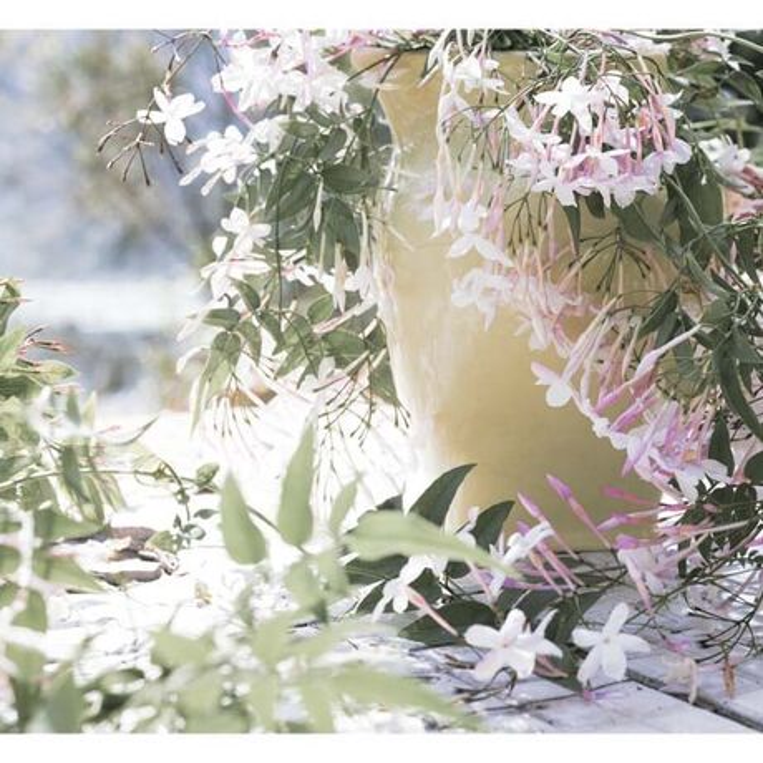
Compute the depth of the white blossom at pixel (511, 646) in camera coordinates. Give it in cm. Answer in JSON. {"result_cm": 84.0}
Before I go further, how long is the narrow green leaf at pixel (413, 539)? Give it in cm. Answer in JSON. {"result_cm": 5.0}
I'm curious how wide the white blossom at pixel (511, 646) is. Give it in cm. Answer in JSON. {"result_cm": 3.3}
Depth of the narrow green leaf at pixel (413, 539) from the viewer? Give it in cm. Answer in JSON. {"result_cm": 64.4}
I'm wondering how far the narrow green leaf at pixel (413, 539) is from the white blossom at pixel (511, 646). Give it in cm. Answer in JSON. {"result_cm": 20.7}
